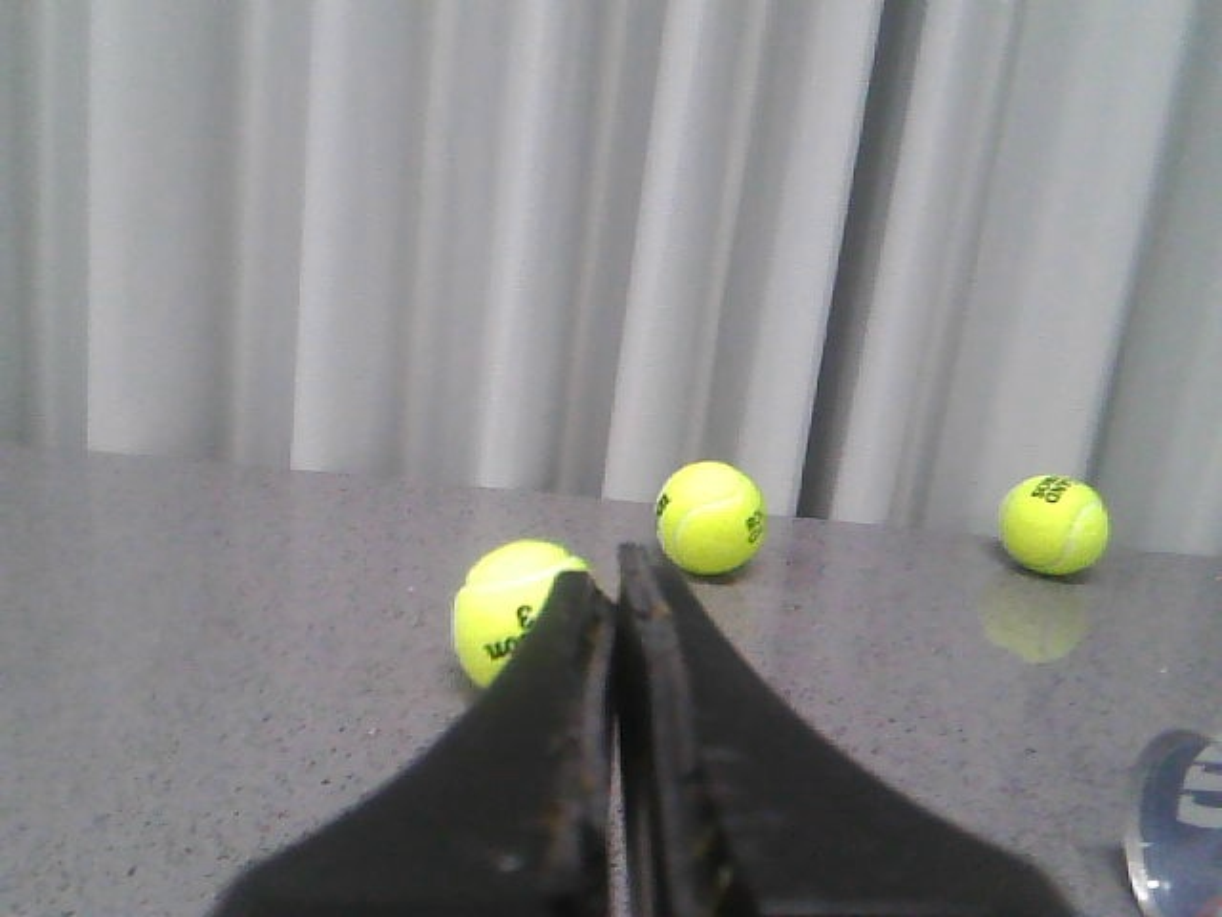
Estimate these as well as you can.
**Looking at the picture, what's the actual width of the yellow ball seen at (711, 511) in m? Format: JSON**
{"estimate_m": 0.065}

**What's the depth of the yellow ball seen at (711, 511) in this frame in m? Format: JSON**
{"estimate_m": 0.552}

